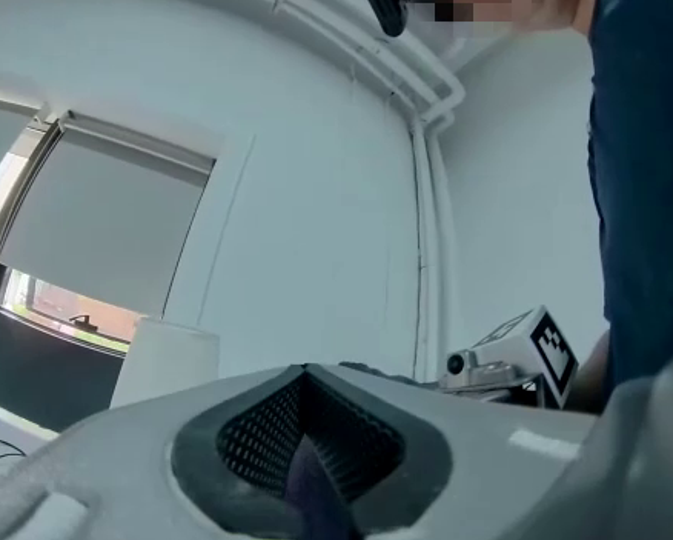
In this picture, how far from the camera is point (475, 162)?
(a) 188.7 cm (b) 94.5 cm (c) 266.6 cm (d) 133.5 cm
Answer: (d)
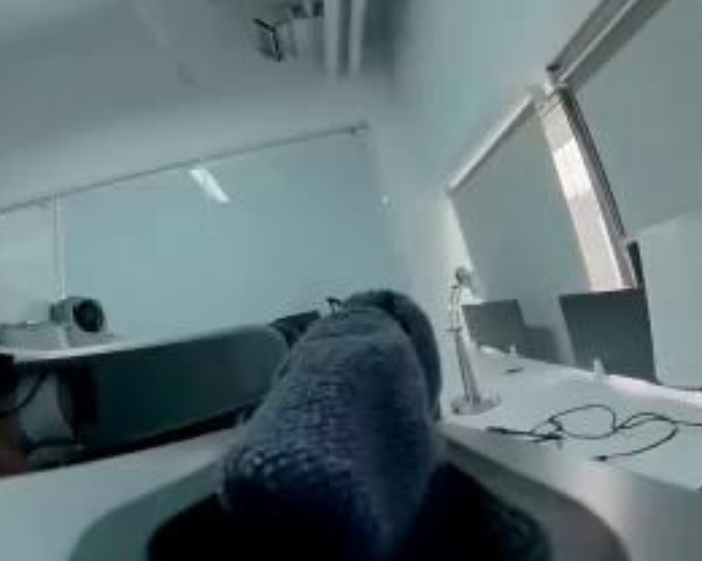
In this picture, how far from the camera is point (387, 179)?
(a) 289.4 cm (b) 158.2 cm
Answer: (a)
